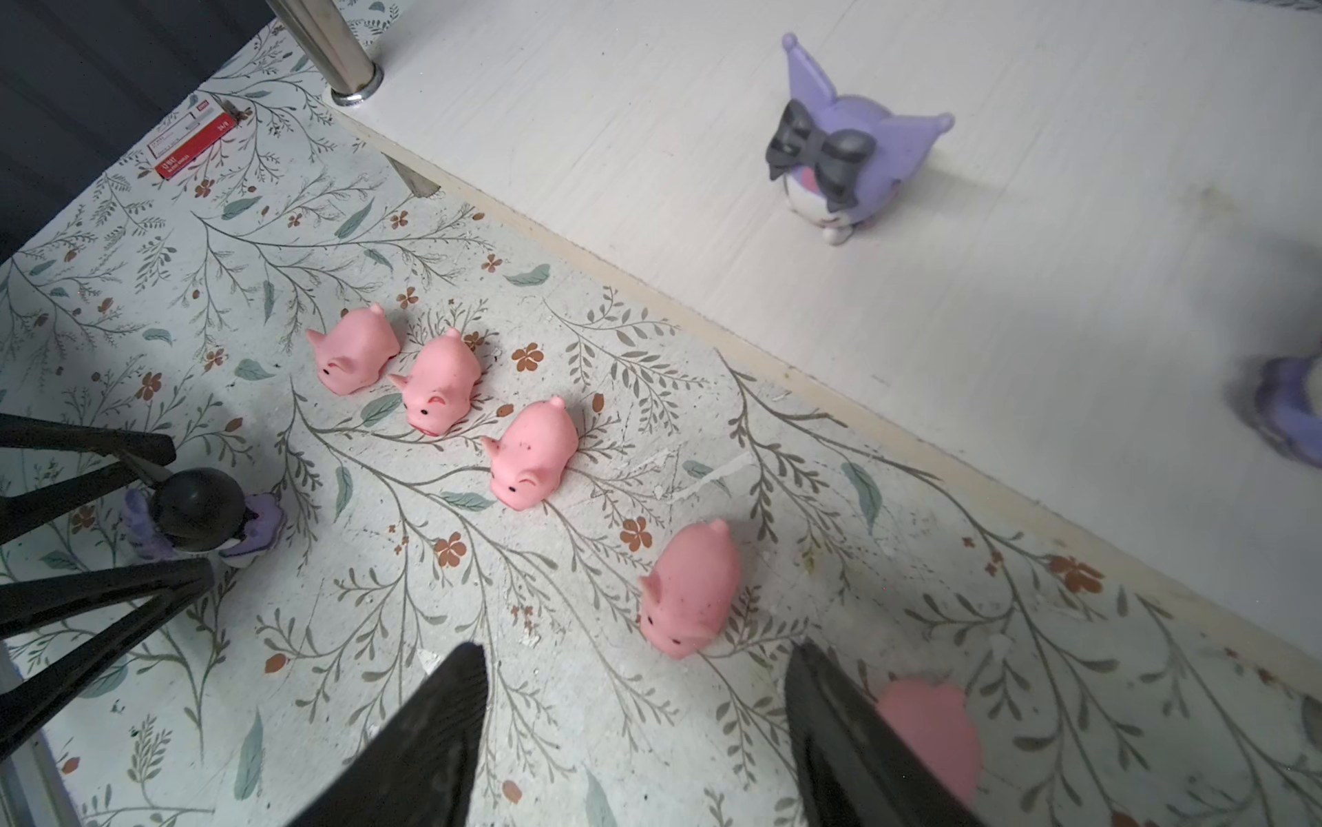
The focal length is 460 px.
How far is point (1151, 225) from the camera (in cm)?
14.0
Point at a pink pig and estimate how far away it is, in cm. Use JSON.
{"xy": [690, 587], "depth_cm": 16.6}
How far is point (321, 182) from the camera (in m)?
0.335
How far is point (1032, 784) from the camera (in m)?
0.149
